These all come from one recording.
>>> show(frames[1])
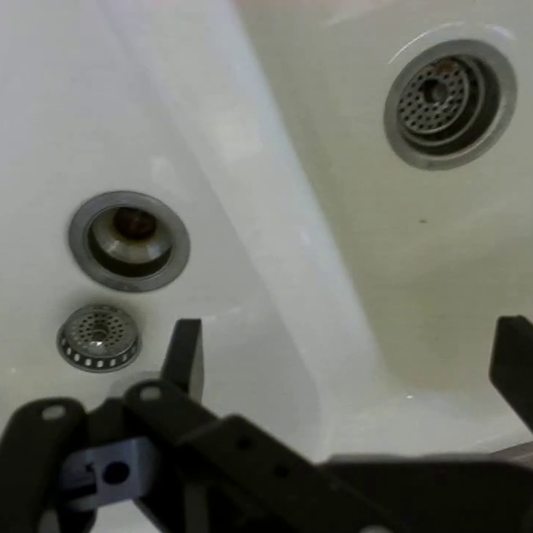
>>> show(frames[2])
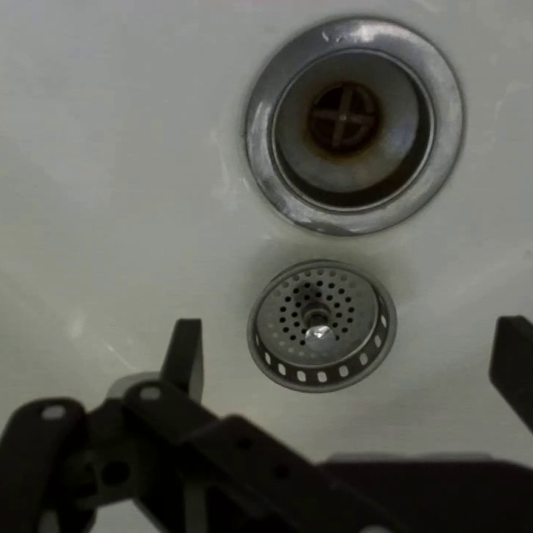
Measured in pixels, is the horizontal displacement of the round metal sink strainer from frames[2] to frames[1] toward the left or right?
left
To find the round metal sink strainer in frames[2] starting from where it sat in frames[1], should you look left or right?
right
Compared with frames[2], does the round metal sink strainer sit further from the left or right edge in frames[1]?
right
